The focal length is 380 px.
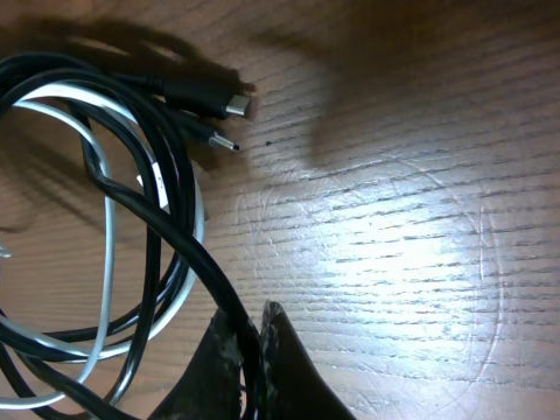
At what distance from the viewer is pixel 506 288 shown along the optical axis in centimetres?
12.5

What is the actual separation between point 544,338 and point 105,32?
0.176m

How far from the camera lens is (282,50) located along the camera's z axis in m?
0.110

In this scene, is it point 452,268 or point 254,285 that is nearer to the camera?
point 452,268

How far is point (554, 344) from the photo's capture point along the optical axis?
129 millimetres

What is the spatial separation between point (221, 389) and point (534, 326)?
0.369 ft

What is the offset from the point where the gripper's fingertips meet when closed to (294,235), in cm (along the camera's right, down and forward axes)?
(1.5, -2.5, 4.4)

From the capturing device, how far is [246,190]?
0.446 feet

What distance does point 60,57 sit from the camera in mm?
117

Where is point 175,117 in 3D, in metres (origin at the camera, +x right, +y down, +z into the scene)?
(-0.035, -0.031, 0.125)

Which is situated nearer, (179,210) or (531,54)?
(531,54)

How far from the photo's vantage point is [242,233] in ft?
0.476

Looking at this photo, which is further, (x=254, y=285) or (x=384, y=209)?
(x=254, y=285)

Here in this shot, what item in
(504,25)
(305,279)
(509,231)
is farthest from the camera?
(305,279)

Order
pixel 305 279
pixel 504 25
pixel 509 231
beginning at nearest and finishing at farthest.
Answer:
pixel 504 25
pixel 509 231
pixel 305 279

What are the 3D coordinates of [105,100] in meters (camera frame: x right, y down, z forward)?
(-0.057, -0.036, 0.118)

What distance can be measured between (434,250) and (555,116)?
48 mm

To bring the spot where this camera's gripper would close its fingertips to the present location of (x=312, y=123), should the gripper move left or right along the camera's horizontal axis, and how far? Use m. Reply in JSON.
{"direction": "right", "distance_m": 0.019}

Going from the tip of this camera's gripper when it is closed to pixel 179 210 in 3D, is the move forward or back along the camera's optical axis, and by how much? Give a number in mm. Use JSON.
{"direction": "forward", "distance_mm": 27}

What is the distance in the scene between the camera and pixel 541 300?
4.87 inches

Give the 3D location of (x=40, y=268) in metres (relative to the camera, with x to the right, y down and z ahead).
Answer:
(-0.132, 0.033, 0.196)

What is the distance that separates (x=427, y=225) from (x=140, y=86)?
10.4cm

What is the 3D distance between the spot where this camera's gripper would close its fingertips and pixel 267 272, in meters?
0.057

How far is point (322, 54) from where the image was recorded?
0.108m

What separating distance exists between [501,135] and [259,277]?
0.094m

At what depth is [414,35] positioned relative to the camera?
0.329 ft

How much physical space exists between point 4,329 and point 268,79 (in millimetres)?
131
